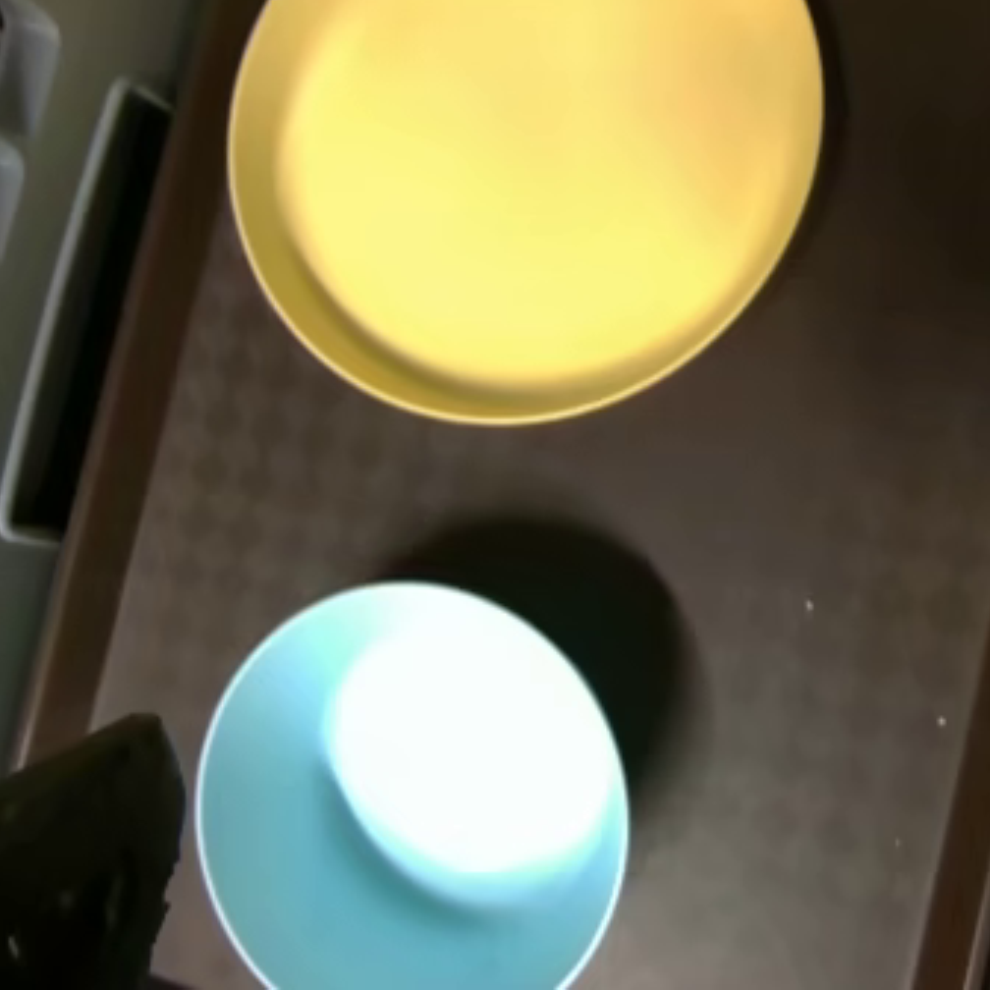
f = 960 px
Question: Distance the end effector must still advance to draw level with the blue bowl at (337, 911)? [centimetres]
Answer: Roughly 11.9 cm.

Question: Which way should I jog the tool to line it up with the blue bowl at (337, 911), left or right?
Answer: Pretty sure it's left.

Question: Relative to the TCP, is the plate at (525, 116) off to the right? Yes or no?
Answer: no

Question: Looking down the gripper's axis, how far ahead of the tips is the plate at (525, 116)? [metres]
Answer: Looks like 0.247 m.

